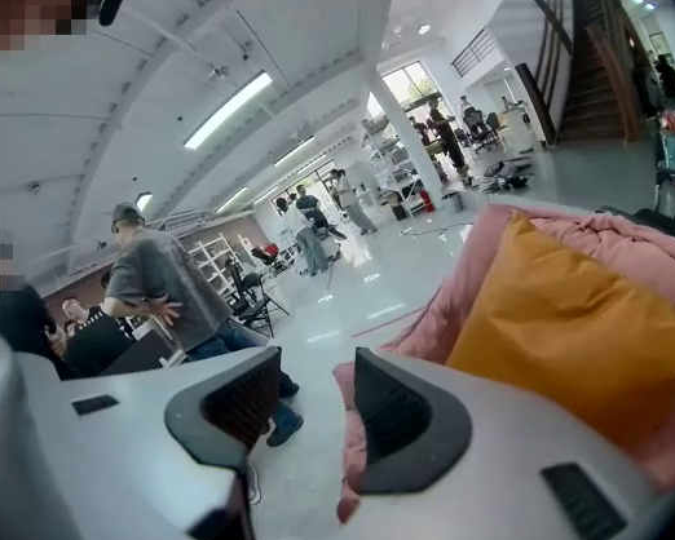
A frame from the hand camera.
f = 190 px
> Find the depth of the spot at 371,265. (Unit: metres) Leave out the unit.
2.81
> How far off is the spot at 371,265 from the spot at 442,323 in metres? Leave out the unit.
2.31
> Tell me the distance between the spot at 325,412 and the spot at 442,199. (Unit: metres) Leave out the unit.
3.11
